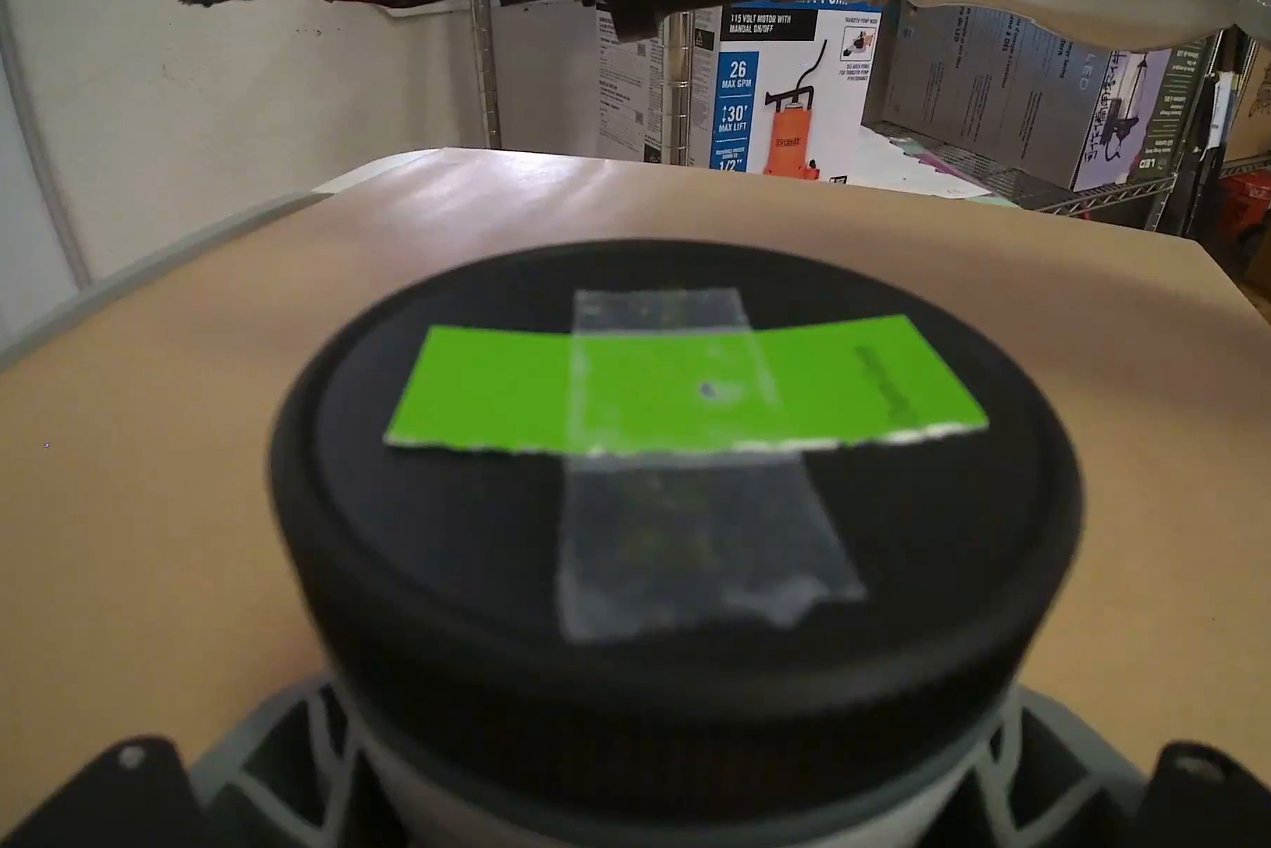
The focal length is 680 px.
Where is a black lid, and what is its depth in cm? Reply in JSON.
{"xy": [421, 549], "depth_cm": 5.0}
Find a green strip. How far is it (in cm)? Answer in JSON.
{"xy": [821, 384], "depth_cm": 6.8}
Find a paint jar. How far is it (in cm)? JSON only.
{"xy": [671, 699], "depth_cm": 4.3}
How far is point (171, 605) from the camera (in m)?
0.134
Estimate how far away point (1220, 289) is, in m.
0.299
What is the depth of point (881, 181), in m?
0.827
